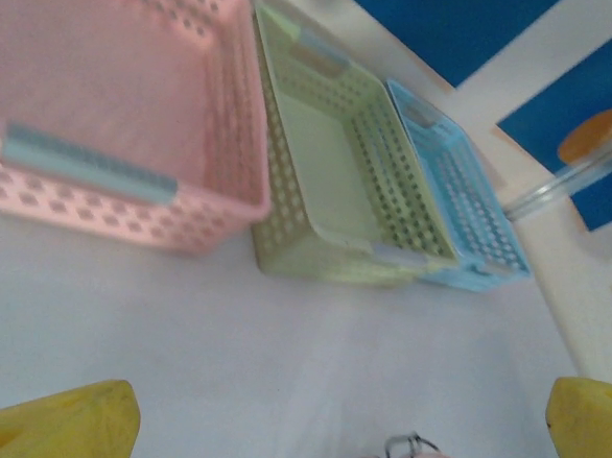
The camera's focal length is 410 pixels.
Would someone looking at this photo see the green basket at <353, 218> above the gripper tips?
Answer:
yes
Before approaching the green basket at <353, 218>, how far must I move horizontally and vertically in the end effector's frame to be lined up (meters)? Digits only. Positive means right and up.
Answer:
[0.018, -0.110]
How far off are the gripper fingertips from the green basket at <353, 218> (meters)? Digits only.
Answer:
0.402
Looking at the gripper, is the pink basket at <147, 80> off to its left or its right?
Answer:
left
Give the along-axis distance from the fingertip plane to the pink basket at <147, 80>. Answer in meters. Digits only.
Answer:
0.326
